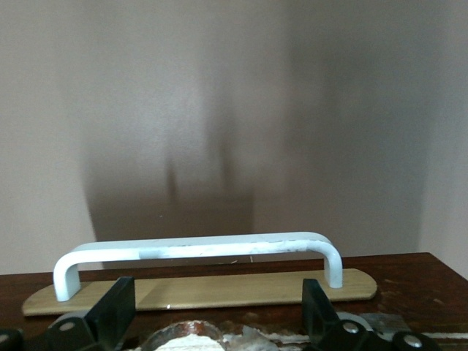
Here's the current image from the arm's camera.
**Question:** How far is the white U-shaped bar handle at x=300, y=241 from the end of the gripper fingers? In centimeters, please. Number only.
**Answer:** 5

